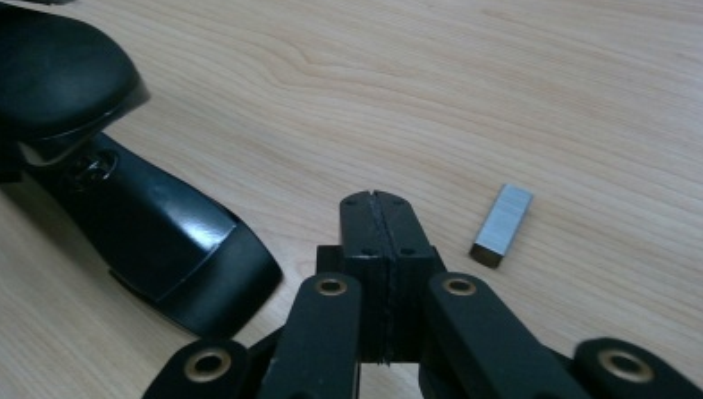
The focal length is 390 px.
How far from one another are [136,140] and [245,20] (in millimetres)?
130

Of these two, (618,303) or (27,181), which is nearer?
(618,303)

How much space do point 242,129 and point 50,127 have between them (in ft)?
0.466

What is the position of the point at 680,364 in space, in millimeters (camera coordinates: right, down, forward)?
(110, 55, 133)

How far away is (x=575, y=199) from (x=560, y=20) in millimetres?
151

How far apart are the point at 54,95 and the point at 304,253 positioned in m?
0.108

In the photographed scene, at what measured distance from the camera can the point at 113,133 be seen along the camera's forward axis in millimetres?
220

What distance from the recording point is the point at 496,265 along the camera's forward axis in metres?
0.156

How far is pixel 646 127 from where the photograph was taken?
198mm

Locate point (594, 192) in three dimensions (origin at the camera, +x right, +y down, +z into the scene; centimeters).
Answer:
(10.9, -0.3, 17.7)

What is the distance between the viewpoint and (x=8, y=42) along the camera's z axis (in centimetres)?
7.9

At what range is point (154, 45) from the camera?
10.76 inches

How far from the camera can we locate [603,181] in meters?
0.180

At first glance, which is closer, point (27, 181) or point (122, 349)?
point (122, 349)

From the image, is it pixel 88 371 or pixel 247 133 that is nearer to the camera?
pixel 88 371

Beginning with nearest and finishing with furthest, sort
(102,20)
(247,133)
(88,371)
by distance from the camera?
(88,371), (247,133), (102,20)

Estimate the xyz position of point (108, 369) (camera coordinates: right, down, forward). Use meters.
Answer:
(-0.091, 0.064, 0.141)

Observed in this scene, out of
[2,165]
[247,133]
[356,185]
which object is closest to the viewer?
[2,165]

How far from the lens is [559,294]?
15.0cm

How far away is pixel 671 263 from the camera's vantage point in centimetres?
15.5

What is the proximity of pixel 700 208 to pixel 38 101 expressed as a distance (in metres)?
0.232

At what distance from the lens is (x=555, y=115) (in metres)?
0.207

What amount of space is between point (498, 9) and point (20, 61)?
0.916 feet
